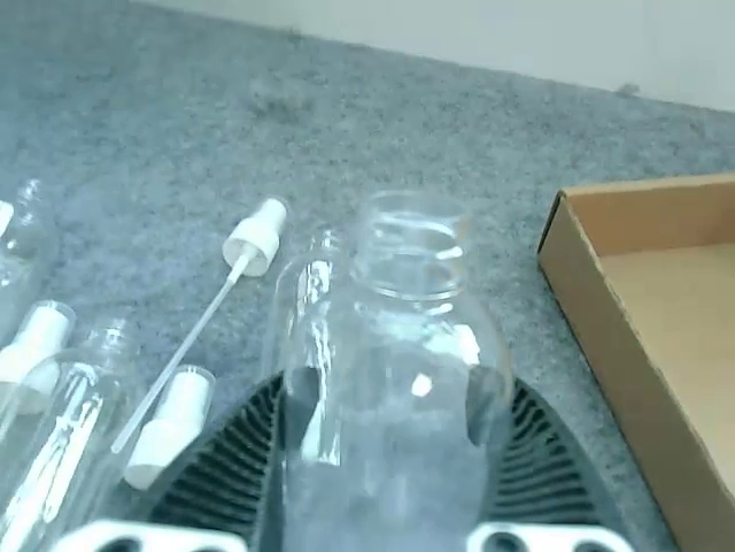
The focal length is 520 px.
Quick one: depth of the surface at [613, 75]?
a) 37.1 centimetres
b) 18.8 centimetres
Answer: a) 37.1 centimetres
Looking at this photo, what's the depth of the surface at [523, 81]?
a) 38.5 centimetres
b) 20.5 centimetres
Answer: a) 38.5 centimetres
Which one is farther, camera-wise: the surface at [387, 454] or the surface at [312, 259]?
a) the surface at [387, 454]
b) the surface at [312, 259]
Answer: b) the surface at [312, 259]
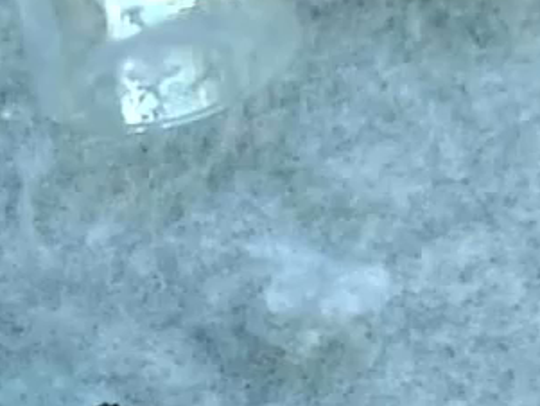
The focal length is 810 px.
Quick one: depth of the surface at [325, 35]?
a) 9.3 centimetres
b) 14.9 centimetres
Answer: b) 14.9 centimetres
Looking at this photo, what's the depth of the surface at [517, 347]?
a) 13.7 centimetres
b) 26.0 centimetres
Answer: a) 13.7 centimetres
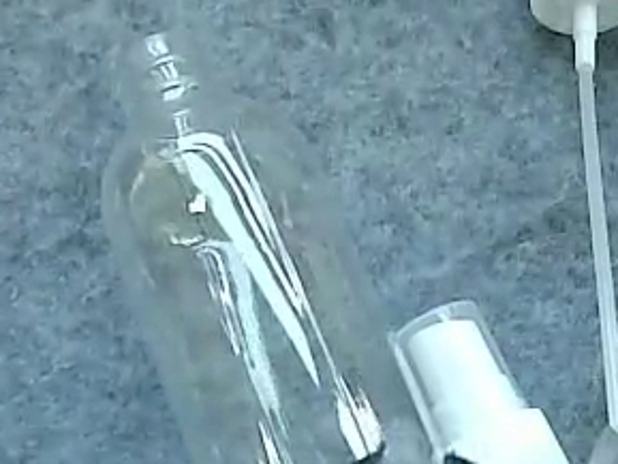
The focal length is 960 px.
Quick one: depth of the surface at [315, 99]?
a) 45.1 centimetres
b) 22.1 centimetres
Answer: b) 22.1 centimetres
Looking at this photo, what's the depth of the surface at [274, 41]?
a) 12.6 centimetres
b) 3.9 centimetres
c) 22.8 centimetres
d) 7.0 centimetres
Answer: c) 22.8 centimetres
